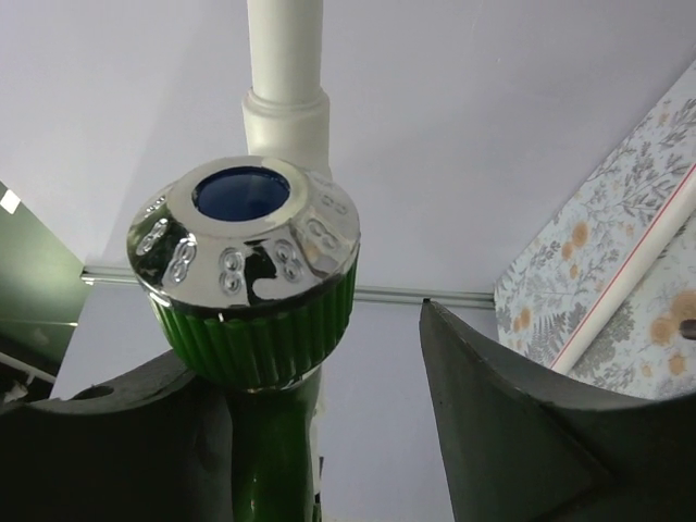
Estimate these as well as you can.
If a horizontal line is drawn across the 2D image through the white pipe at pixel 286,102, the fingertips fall below it.
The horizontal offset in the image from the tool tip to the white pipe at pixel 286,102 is 1.9 centimeters left.
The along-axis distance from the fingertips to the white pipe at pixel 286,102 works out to 6.0 centimeters.
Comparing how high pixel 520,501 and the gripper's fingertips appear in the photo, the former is lower.
